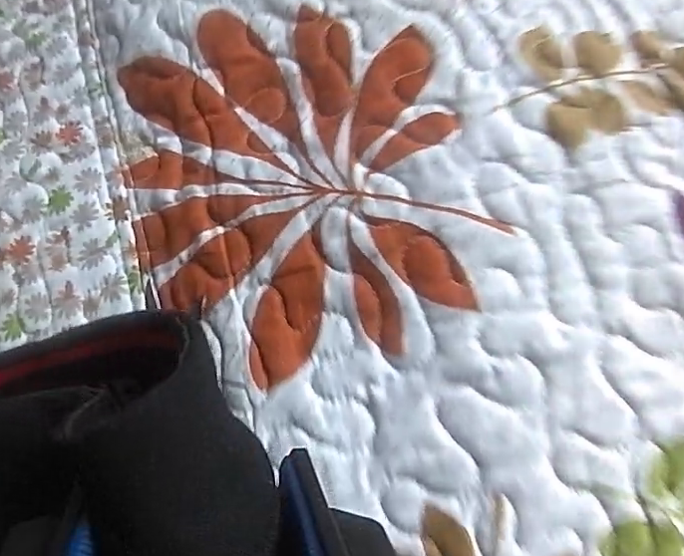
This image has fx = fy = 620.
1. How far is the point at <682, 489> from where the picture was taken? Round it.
That's 20 cm.
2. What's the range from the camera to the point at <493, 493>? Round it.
Close to 21 cm.
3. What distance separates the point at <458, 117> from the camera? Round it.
Somewhere near 24 cm.
